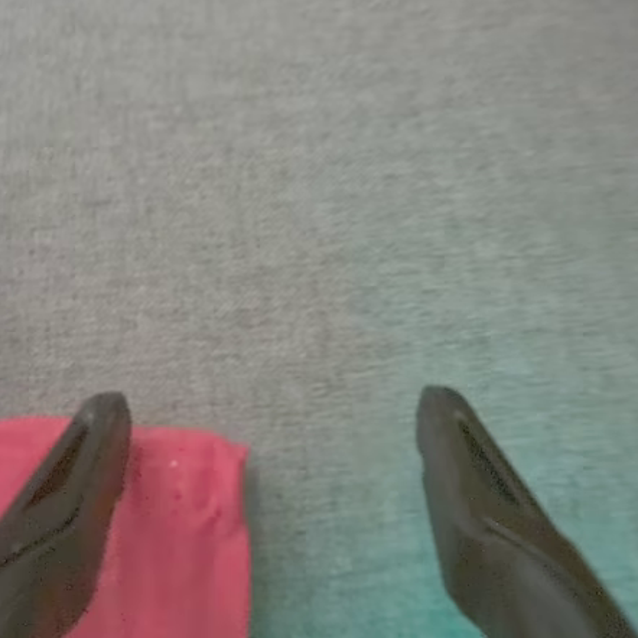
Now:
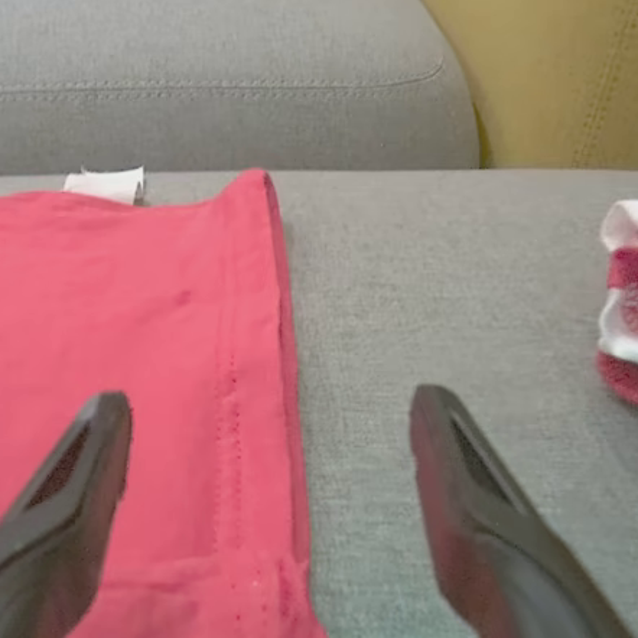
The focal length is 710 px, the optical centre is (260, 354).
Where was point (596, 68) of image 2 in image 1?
out of view
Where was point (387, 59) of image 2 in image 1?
out of view
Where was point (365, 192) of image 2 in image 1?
out of view
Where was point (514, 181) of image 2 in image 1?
out of view
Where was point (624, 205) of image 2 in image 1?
out of view
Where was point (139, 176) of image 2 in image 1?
out of view
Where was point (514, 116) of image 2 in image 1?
out of view
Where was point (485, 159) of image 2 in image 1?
out of view
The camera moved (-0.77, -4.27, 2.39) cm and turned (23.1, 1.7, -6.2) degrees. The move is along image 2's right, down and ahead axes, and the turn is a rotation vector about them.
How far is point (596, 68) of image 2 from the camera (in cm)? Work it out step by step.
Same point in image 1: out of view, so can't triangulate
Depth by eye ~ 41.6 cm
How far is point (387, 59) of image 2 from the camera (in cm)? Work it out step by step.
Same point in image 1: out of view, so can't triangulate
Depth by eye ~ 47.7 cm
